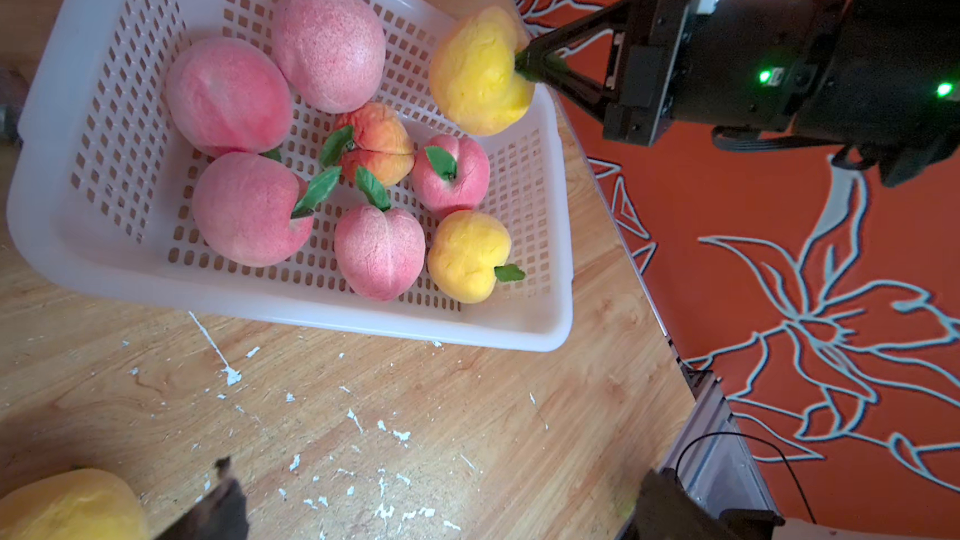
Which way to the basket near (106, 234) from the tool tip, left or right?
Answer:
Left.
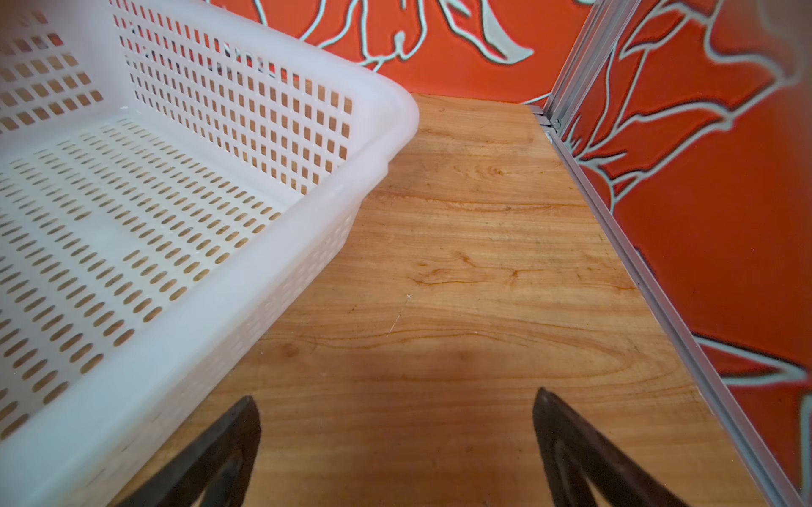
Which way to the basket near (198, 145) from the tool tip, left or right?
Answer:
Left.
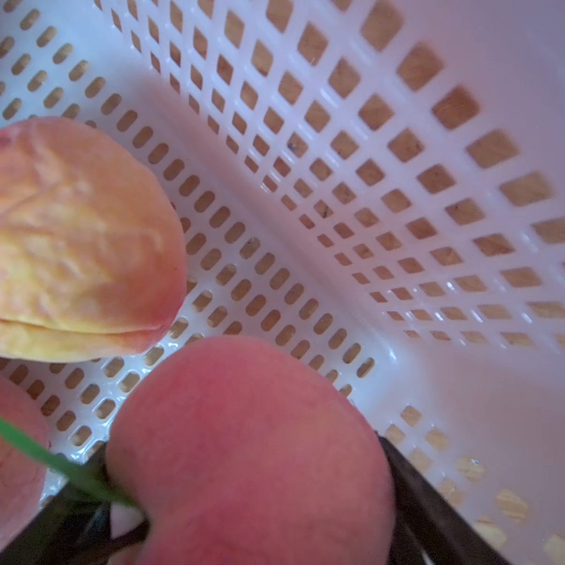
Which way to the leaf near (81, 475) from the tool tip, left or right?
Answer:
Left.
